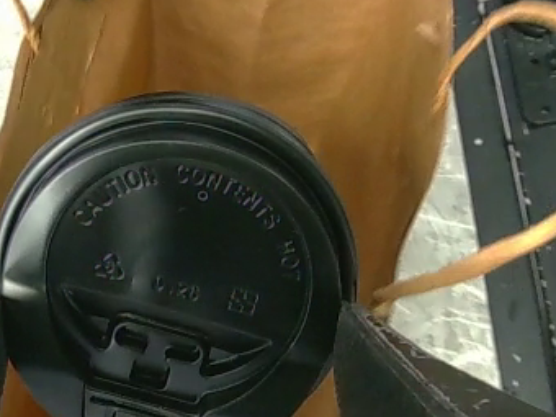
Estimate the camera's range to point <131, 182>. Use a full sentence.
Relative to the camera, point <131, 182> sits at a depth of 0.133 meters.
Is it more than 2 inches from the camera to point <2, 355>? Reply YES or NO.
YES.
